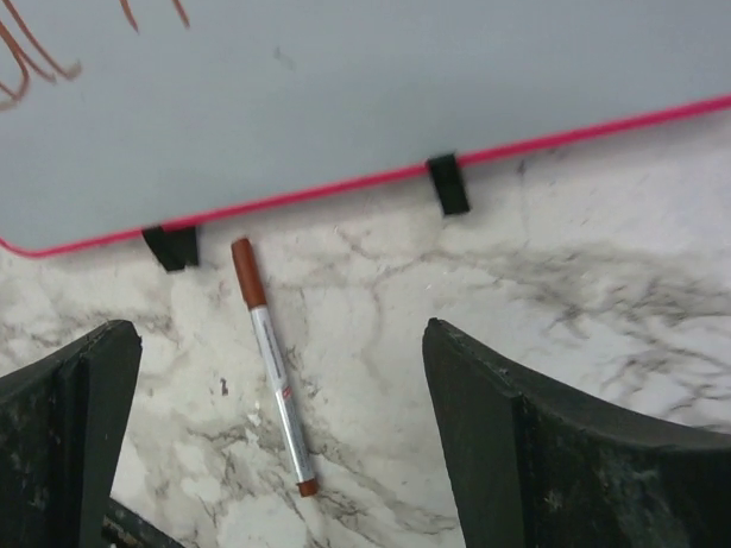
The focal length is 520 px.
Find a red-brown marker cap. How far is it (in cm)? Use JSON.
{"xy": [244, 257], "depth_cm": 29.3}
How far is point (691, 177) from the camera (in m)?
0.217
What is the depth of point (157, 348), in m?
0.320
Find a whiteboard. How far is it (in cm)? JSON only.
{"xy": [114, 105], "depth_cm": 24.6}
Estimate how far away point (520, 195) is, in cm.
24.5
